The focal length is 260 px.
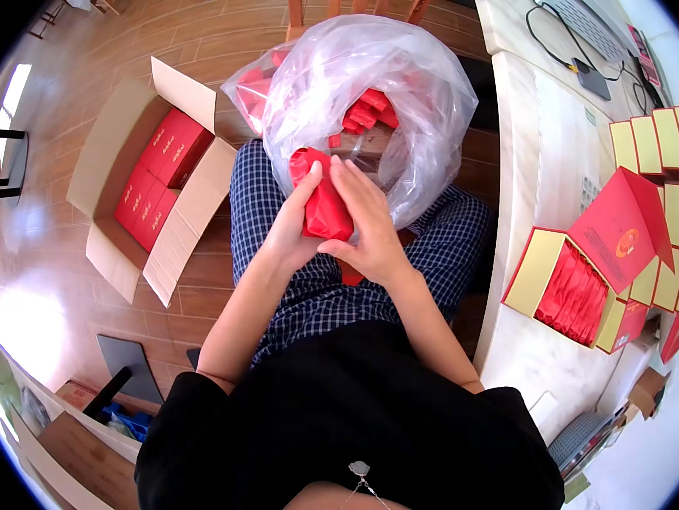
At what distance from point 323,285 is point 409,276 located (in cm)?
19.7

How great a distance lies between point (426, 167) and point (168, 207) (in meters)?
0.872

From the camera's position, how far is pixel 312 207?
27.7cm

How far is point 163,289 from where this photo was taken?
67.4 centimetres

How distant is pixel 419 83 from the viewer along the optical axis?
39.1 cm

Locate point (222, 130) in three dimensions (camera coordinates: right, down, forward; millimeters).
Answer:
(-478, -499, 892)

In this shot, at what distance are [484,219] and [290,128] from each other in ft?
1.433

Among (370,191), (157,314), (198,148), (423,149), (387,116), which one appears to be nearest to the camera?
(370,191)

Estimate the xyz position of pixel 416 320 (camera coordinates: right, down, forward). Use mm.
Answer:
(100, 85, 324)

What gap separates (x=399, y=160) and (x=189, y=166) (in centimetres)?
77.0

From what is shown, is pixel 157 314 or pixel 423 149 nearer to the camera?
pixel 423 149

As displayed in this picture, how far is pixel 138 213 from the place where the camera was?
0.784m

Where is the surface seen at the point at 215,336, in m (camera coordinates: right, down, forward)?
(-0.162, 0.104, 0.302)

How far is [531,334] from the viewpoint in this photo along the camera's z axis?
33.1 centimetres

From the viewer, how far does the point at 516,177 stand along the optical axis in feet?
0.930

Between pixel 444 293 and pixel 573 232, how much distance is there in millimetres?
287

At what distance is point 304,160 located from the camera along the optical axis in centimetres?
29.4

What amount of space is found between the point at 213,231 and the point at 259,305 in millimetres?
872

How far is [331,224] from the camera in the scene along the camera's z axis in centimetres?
27.7

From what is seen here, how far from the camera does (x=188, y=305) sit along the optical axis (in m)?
0.989

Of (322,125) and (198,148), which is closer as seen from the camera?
(322,125)

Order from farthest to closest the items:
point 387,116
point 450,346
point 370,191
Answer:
point 387,116 > point 450,346 > point 370,191

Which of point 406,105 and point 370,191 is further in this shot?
point 406,105
